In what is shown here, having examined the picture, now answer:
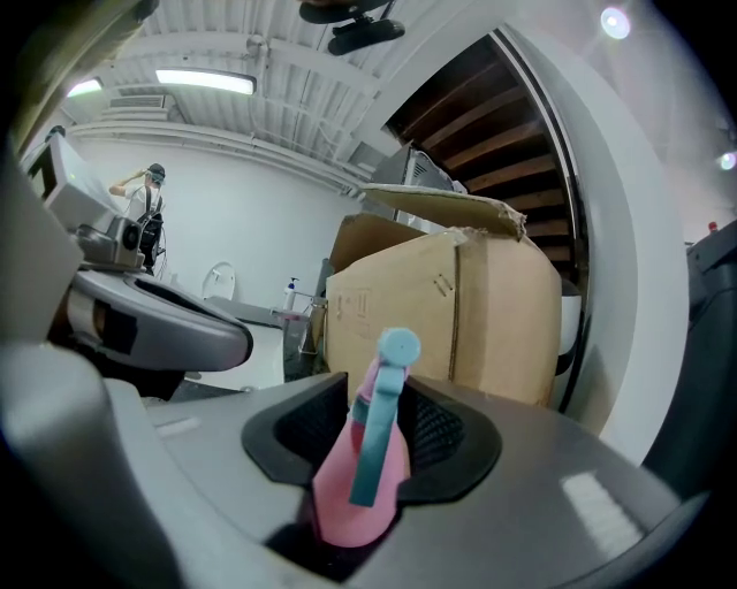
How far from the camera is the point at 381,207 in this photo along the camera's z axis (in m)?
0.934

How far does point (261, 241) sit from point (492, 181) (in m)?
2.653

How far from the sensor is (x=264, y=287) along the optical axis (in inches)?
83.01

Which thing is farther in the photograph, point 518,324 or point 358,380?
point 358,380

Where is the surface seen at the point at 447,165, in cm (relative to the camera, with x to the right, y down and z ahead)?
(72.3, -119.5, 136.4)

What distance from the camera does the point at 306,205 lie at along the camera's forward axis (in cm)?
229.2

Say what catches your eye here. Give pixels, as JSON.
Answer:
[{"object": "spray bottle", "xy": [366, 466]}]

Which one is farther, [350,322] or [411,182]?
[411,182]

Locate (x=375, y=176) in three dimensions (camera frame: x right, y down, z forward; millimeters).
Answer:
(35, -820, 1117)

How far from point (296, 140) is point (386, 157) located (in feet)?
4.144

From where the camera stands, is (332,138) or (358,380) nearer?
(358,380)

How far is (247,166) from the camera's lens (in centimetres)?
182.2

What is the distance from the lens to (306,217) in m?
2.313

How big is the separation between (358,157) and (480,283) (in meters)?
2.507

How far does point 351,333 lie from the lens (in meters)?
0.281

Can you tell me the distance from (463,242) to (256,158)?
9.467 ft

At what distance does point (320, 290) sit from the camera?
7.753 ft

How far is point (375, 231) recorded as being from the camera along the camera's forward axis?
52.2cm
